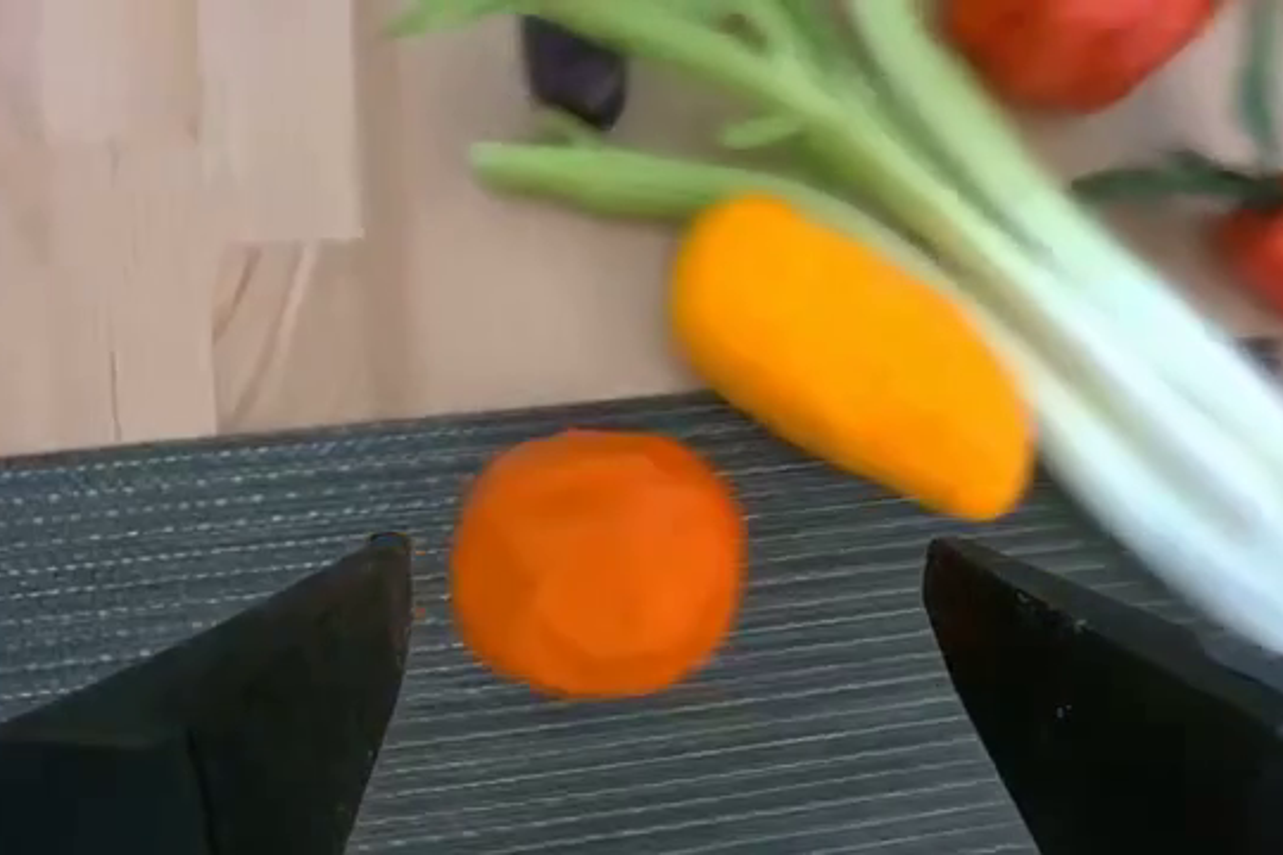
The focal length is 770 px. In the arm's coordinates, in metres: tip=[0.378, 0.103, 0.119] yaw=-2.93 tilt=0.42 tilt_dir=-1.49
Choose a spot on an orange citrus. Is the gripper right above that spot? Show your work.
Orange citrus: pixel (597, 559)
Spot straight below the gripper: (635, 531)
Gap right in the image ≈ -0.009 m
Gap up in the image ≈ -0.006 m
Image right, in the arm's axes = (cos(yaw), sin(yaw)) = (cos(-2.93), sin(-2.93)) = (-0.978, -0.210)
Image up, in the arm's axes = (-sin(yaw), cos(yaw)) = (0.210, -0.978)
Move = gap right × image right + gap up × image up = -0.009 × (-0.978, -0.210) + (-0.006) × (0.210, -0.978) = (0.008, 0.008) m
Target = tip + move = (0.378, 0.103) + (0.008, 0.008) = (0.386, 0.111) m
Distance to move = √(0.008² + 0.008²) = 0.011 m
Lined up (within 0.02 m)? 0.011 < 0.02, so yes
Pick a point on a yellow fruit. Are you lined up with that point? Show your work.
Yellow fruit: pixel (854, 357)
Spot straight below the gripper: (635, 531)
Gap right in the image ≈ 0.059 m
Gap up in the image ≈ 0.045 m
Image right, in the arm's axes = (cos(yaw), sin(yaw)) = (cos(-2.93), sin(-2.93)) = (-0.978, -0.210)
Image up, in the arm's axes = (-sin(yaw), cos(yaw)) = (0.210, -0.978)
Move = gap right × image right + gap up × image up = 0.059 × (-0.978, -0.210) + 0.045 × (0.210, -0.978) = (-0.048, -0.056) m
Target = tip + move = (0.378, 0.103) + (-0.048, -0.056) = (0.330, 0.047) m
Distance to move = √((-0.048)² + (-0.056)²) = 0.074 m
Lined up (within 0.02 m)? 0.074 ≥ 0.02, so no
